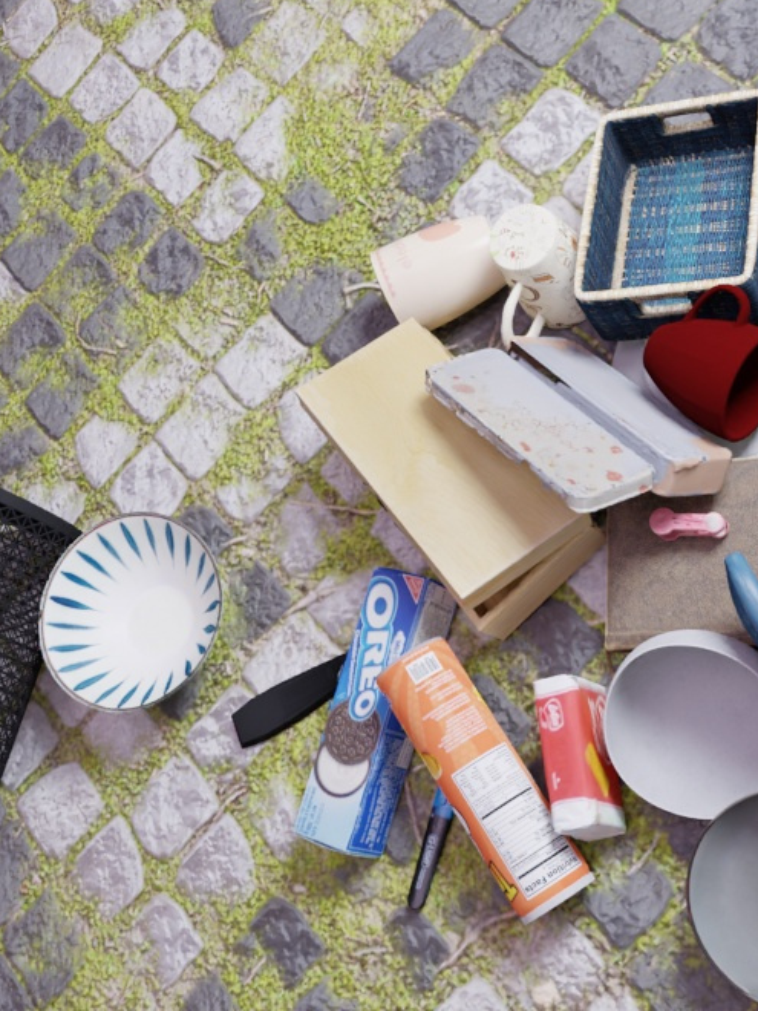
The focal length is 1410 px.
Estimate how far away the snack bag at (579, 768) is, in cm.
103.9
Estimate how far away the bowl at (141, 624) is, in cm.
125.0
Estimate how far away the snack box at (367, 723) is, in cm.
113.5
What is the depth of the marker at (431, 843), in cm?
110.5
